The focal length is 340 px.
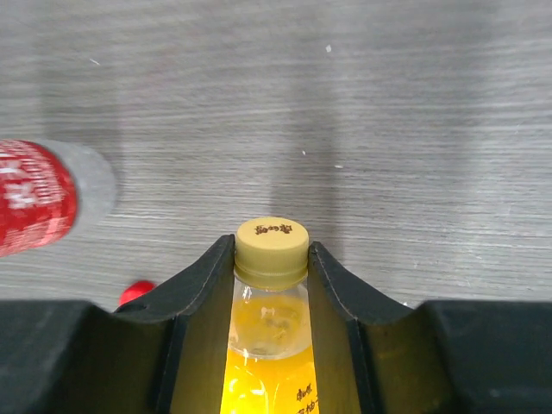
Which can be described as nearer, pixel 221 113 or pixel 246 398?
pixel 246 398

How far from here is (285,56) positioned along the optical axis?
189mm

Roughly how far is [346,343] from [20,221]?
0.569 ft

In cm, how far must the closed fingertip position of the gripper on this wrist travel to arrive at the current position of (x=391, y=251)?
8.2

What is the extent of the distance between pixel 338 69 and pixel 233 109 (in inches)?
2.56

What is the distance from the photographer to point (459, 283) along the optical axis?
0.19m

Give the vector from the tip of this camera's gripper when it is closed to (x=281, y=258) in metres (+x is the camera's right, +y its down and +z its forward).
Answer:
(0.004, 0.001, -0.027)

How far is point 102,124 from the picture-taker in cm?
22.9

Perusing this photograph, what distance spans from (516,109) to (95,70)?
0.820 feet

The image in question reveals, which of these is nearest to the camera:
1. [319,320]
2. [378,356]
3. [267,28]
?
[378,356]

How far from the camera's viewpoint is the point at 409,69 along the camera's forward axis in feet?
0.57

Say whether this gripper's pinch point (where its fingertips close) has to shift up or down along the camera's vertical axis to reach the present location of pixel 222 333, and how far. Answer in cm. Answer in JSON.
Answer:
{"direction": "down", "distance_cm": 2.2}

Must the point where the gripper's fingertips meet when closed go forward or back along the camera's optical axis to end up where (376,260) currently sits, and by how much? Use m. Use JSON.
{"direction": "forward", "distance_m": 0.048}

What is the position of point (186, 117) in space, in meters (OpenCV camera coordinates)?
(-0.057, -0.056, 0.212)

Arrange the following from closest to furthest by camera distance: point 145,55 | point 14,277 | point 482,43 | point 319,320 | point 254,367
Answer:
1. point 319,320
2. point 254,367
3. point 482,43
4. point 145,55
5. point 14,277

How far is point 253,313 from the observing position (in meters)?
0.13

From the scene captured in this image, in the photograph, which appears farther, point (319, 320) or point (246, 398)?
point (246, 398)

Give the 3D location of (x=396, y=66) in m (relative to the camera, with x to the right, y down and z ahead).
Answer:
(0.062, -0.073, 0.176)

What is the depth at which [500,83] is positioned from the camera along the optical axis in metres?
0.17

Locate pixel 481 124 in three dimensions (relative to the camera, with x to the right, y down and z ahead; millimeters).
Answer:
(104, -42, 170)

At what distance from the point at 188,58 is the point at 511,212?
0.20 metres

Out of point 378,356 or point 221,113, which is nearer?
point 378,356

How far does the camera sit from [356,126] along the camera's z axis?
0.19 metres

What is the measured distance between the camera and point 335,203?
19.8cm

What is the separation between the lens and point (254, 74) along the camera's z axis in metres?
0.20

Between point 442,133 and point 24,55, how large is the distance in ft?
0.92

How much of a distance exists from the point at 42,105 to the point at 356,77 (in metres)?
0.22
